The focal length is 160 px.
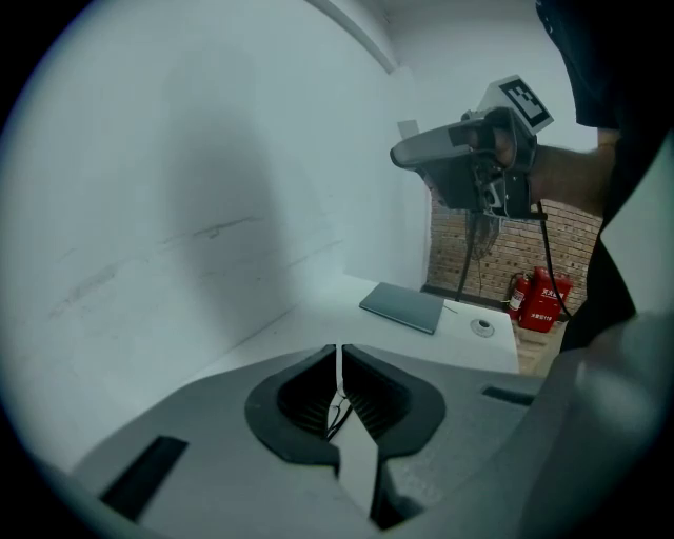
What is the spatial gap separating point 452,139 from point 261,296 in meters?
0.463

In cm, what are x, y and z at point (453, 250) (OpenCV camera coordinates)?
(110.5, -17.0, 133.3)

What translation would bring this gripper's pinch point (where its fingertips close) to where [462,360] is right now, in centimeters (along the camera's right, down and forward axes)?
(24.8, 13.8, 14.0)

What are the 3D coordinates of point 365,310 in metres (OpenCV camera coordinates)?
(0.076, 0.119, 0.431)

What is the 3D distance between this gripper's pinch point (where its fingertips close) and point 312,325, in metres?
0.311

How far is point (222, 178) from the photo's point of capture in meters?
0.267

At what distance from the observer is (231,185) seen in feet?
0.937

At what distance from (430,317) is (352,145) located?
70.1cm

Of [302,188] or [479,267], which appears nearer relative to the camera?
[302,188]

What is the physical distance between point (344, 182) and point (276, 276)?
44.1cm

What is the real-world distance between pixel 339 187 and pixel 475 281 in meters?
1.570

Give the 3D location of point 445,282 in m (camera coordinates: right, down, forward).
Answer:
(1.121, 0.157, 1.472)

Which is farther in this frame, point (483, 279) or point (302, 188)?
point (483, 279)

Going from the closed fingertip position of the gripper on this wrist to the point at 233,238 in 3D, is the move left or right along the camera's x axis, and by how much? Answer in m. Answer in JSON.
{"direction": "left", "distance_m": 0.244}

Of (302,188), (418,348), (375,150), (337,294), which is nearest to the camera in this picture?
(418,348)

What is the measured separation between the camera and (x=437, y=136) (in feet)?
0.342

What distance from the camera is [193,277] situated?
0.258 m

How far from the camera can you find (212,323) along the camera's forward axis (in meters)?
0.297

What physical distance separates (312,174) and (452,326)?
0.585m

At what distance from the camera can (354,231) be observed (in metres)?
0.680

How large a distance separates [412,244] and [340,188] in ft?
3.546

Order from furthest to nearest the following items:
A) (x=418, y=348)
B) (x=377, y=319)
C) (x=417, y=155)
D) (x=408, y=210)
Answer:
(x=408, y=210) > (x=377, y=319) > (x=418, y=348) > (x=417, y=155)

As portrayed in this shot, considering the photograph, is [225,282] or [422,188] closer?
[225,282]

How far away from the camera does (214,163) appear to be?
9.59 inches

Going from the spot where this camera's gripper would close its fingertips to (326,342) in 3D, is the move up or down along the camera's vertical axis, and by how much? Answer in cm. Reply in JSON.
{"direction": "down", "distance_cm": 11.9}

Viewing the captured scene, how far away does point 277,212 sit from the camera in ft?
1.284

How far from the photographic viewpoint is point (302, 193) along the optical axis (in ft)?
1.450
